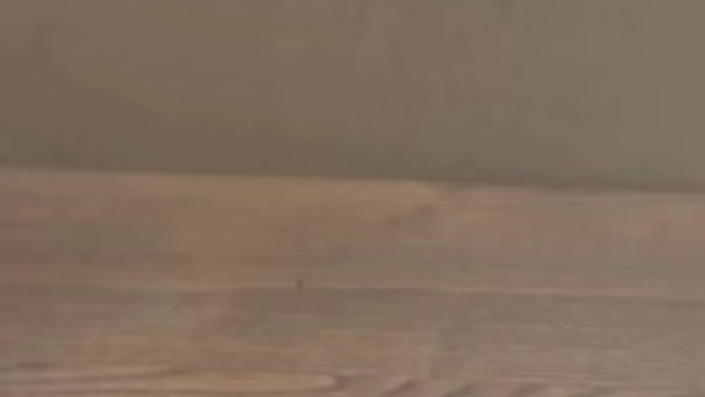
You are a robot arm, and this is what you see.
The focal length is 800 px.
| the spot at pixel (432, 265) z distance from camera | 19.8 in |
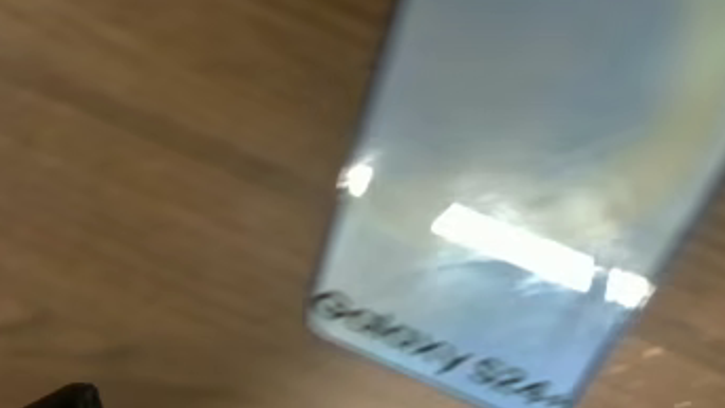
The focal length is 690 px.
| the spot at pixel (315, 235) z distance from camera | 7.2 in |
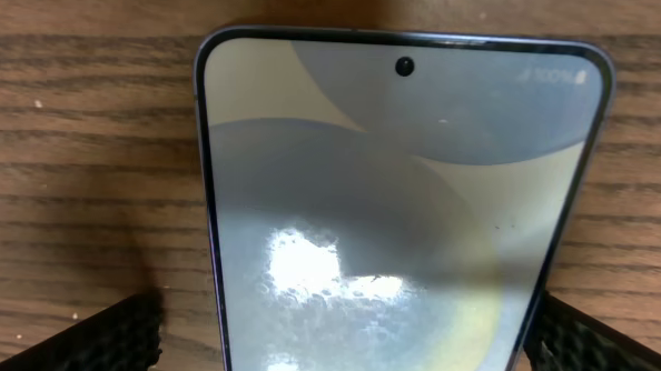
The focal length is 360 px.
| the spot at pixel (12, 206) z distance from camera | 3.3 in |
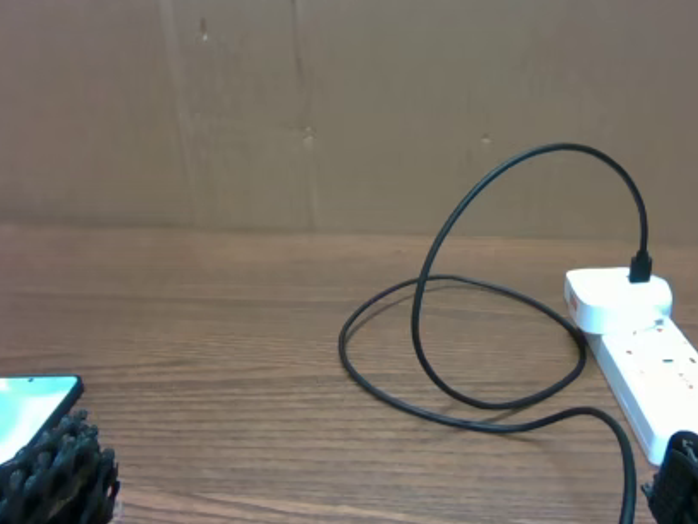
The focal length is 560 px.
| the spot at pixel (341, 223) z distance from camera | 25.4 in |
